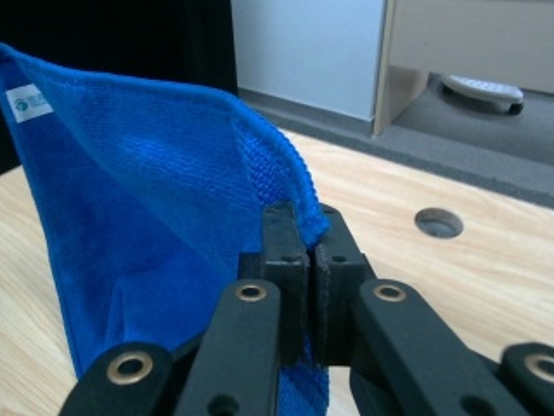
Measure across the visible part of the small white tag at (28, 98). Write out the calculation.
Physical span ≈ 1.9 cm
Endpoints: (24, 87), (34, 116)
Span in pixels = √((34 - 24)² + (116 - 87)²) = 31 px
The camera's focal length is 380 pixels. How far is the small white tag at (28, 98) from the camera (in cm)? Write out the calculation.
Depth = focal length × physical span / span in pixels = 380 × 1.9 / 31 = 23.3 cm
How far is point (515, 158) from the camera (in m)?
1.446
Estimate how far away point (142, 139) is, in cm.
16.6
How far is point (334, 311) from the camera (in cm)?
7.7
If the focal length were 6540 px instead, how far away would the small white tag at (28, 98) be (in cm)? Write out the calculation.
Depth = focal length × physical span / span in pixels = 6540 × 1.9 / 31 = 400.8 cm
